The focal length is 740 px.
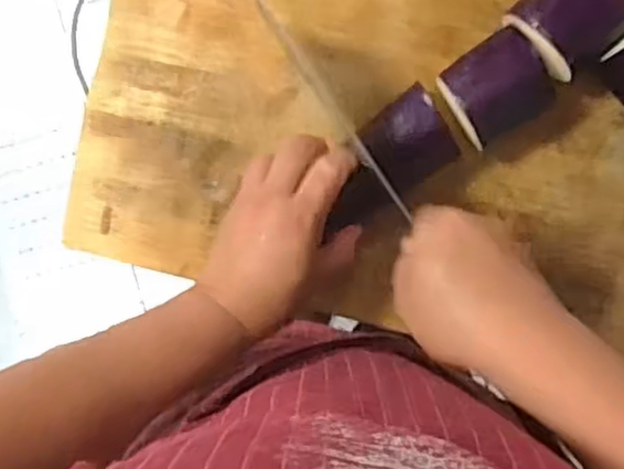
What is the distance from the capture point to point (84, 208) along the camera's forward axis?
1.778 ft

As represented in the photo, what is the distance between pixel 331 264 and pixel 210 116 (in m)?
0.139

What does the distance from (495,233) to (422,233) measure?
0.125 feet

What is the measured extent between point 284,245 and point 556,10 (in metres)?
0.220

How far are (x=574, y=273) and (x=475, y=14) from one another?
19.6 cm

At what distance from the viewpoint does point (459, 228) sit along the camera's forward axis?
39.5 cm

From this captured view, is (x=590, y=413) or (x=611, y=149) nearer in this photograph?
(x=590, y=413)

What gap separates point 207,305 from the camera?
445 mm

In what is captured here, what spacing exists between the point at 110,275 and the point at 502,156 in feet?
3.534

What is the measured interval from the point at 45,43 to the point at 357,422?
127.2 centimetres

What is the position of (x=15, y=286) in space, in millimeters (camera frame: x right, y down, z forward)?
(-578, 101, 1394)

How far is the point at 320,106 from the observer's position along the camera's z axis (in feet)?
1.733

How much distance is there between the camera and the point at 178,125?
1.759ft

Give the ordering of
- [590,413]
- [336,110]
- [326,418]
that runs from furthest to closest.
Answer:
[336,110], [590,413], [326,418]

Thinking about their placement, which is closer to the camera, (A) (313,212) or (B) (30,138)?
(A) (313,212)

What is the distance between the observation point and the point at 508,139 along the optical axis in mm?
543

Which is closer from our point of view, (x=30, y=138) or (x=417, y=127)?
(x=417, y=127)

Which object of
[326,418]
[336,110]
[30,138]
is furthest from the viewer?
[30,138]

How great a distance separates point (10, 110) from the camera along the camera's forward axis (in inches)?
52.87

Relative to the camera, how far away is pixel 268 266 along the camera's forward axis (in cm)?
45.1

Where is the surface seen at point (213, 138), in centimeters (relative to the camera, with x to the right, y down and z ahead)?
(-7.3, -7.0, 53.8)

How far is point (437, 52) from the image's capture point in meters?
0.529

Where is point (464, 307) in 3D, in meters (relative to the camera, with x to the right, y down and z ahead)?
(0.075, 0.036, 0.383)
